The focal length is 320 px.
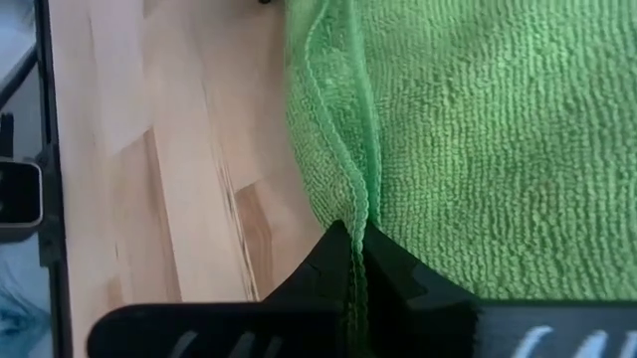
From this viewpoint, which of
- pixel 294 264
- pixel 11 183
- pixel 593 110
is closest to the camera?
pixel 593 110

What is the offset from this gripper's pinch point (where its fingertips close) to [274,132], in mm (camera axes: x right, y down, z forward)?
(-31, -37, 18)

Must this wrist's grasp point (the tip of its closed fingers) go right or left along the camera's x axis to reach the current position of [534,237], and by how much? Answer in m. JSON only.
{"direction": "right", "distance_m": 0.044}

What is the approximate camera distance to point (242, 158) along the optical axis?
136mm

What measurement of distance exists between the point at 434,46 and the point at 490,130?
0.107ft

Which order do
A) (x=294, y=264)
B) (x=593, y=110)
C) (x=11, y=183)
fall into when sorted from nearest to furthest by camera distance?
(x=593, y=110), (x=294, y=264), (x=11, y=183)

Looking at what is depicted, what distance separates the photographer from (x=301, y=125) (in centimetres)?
11.5

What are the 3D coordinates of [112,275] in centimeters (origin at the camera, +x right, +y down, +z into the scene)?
(-11.1, 5.0, 16.7)

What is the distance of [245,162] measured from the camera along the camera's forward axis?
135 mm

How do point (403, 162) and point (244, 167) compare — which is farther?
point (244, 167)

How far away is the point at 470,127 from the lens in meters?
0.093

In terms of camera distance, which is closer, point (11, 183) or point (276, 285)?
point (276, 285)

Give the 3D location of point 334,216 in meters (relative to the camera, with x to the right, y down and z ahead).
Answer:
(0.003, 0.012, 0.103)

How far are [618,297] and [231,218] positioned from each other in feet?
0.413

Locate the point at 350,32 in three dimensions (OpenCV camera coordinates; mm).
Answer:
(9, -52, 113)

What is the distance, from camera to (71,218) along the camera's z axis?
18.7cm

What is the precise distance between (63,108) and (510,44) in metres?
0.248

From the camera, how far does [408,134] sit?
0.326ft

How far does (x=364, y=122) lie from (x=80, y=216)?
176mm

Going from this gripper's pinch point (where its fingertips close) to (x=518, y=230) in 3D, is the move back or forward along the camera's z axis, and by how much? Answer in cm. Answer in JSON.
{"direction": "back", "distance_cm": 2.4}

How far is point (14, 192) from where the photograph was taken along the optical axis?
0.585 ft

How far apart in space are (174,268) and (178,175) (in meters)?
0.043

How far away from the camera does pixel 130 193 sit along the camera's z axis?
0.166 metres

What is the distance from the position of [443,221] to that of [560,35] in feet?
0.194

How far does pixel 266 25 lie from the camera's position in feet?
0.453

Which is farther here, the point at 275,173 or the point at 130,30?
the point at 130,30

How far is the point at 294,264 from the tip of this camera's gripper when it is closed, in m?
0.028
